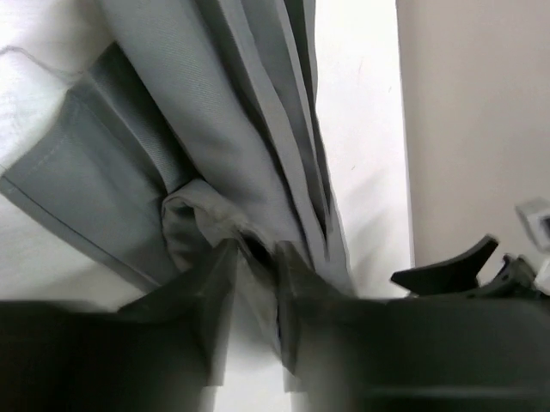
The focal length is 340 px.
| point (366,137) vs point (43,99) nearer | point (43,99) |
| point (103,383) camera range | 43 mm |
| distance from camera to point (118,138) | 194 mm |
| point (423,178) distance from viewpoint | 594 mm |
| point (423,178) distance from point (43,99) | 575 mm |
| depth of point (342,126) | 407 mm |
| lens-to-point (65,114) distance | 177 mm |
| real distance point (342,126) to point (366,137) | 69 mm |
